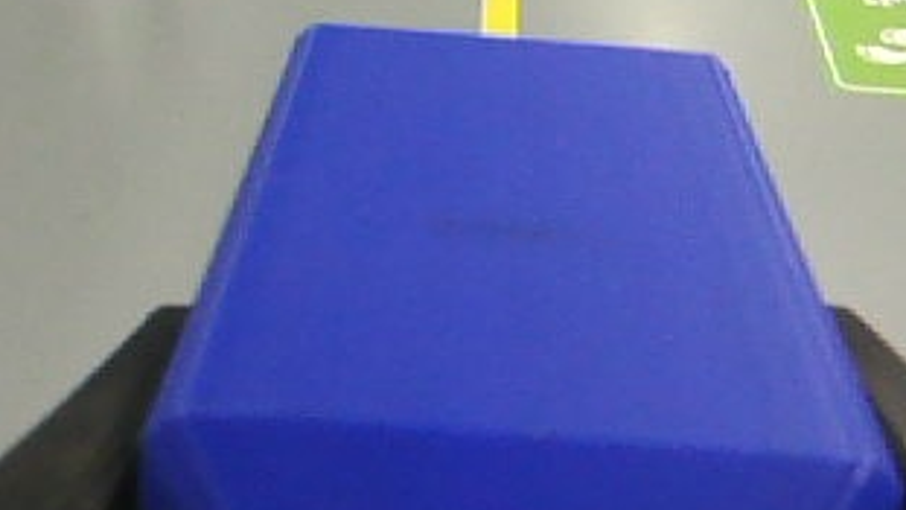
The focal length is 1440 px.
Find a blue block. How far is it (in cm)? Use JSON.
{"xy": [520, 470], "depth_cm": 8.7}
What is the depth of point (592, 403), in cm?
9.2
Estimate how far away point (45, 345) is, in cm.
149.5
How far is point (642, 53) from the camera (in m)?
0.156
